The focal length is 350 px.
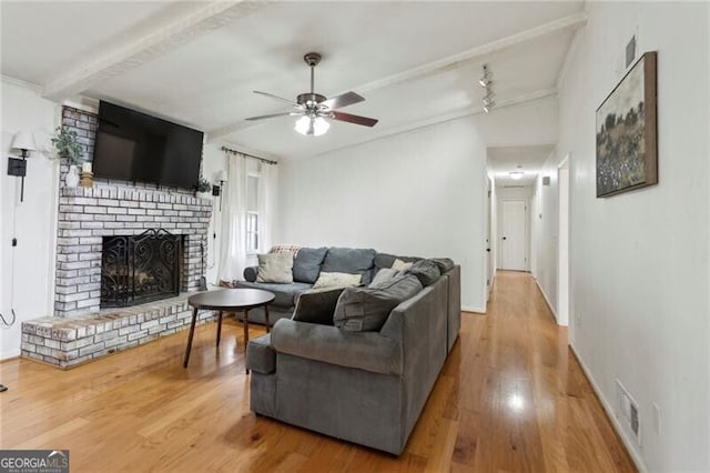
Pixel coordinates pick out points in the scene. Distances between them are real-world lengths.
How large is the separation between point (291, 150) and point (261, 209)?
1.12m

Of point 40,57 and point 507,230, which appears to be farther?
point 507,230

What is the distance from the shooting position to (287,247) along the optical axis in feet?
17.8

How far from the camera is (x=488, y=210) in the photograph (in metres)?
6.41

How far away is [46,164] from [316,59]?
8.87 feet

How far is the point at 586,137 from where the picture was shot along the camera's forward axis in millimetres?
3035

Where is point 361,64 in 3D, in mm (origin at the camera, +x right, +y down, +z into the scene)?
(59, -1650, 3383)

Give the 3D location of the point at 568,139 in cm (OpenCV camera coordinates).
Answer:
(236, -107, 388)

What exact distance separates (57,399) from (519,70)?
5153 millimetres

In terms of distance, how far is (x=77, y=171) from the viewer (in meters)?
3.38

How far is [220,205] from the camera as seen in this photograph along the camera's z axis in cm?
516

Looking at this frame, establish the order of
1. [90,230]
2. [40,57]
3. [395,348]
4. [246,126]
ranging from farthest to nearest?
[246,126]
[90,230]
[40,57]
[395,348]

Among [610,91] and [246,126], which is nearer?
[610,91]

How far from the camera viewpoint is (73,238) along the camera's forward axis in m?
3.36

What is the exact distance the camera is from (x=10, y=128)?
10.0 ft

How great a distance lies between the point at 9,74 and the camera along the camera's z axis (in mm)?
2990

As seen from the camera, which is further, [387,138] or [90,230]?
[387,138]

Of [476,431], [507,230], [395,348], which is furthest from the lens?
[507,230]

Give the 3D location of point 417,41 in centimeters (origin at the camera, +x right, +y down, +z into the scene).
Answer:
(55, -172, 310)

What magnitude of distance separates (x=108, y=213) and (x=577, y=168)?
4730 millimetres

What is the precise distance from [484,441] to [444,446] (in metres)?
0.25

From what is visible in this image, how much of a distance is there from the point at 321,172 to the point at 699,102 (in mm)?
5251

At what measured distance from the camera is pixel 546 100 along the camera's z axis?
4645mm
